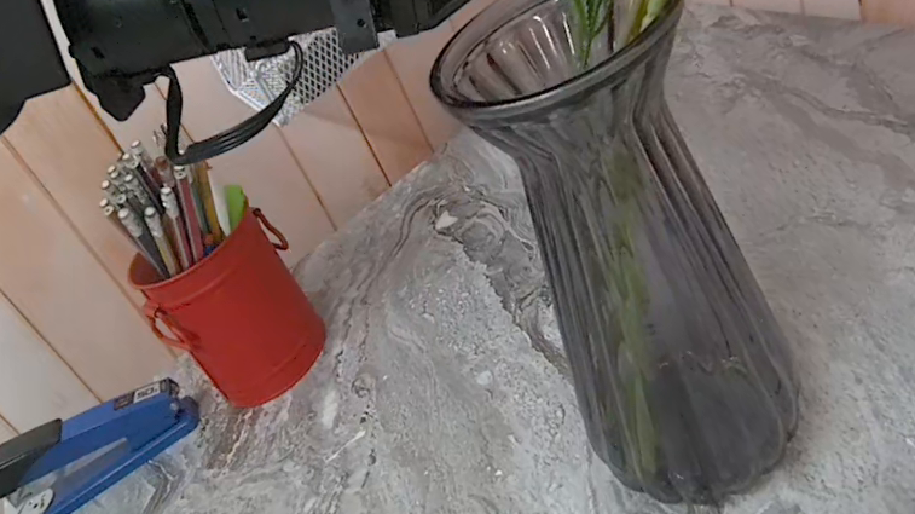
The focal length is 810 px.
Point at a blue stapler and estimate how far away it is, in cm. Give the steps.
Position in the image: (50, 469)
Edge pixels: (2, 500), (178, 387)
Span in the image = sqrt((178 - 2)^2 + (500 - 387)^2) = 209 px
Real span ≈ 14.3 cm
Depth = focal length * real span / span in the image = 810 * 14.3 / 209 = 55.4 cm
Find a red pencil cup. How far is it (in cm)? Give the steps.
Position in the image: (235, 312)
Edge pixels: (206, 257), (270, 400)
Span in the image = sqrt((270 - 206)^2 + (400 - 257)^2) = 157 px
Real span ≈ 11.3 cm
Depth = focal length * real span / span in the image = 810 * 11.3 / 157 = 58.3 cm
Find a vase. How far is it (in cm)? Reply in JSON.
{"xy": [678, 353], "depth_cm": 32.9}
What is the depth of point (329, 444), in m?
0.52
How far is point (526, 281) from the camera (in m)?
0.56
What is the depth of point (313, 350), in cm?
59.3
